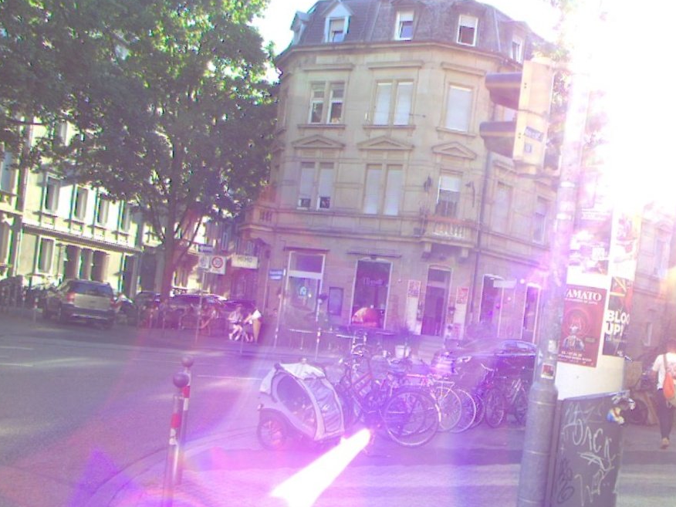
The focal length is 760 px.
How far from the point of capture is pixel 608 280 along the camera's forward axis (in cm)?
1143

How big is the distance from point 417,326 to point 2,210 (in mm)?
24423

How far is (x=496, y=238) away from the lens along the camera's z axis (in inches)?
1269

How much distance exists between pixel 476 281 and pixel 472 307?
1068 mm

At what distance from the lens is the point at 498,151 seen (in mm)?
4396

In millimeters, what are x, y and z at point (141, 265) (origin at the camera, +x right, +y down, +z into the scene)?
(-13467, 1004, 56719)

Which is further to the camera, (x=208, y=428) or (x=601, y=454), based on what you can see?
(x=208, y=428)

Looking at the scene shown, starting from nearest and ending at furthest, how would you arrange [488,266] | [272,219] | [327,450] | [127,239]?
[327,450], [488,266], [272,219], [127,239]

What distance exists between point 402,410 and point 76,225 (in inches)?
1677

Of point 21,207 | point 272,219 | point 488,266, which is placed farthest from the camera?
point 21,207

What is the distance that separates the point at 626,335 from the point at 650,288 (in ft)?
104

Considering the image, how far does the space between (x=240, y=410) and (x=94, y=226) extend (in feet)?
137

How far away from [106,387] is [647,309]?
34.8 m

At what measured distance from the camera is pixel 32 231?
1806 inches

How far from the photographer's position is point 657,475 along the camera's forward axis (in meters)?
8.25

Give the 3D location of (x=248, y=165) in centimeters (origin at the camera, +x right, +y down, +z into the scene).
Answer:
(-434, -421, 4067)

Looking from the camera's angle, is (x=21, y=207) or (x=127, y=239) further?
(x=127, y=239)

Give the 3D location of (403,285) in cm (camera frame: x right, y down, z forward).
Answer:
(275, 127, 3126)

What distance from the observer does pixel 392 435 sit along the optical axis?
939 cm

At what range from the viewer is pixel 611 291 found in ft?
37.5

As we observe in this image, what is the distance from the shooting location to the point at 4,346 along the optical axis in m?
19.5

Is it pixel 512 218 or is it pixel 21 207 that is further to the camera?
pixel 21 207

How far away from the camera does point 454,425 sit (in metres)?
11.0
